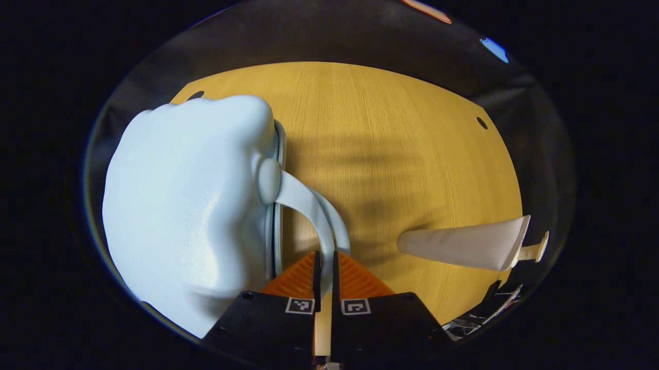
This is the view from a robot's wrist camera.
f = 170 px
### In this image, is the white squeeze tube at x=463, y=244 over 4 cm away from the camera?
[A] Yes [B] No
A

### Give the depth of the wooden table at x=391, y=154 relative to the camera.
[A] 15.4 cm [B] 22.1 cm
B

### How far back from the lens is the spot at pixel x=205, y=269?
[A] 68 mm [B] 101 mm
A

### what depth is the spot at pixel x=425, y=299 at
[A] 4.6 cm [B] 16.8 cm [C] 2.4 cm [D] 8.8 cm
B

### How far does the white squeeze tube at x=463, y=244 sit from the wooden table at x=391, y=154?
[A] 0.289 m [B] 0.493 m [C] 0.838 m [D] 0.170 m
D

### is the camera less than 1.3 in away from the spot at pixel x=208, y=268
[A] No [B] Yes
A

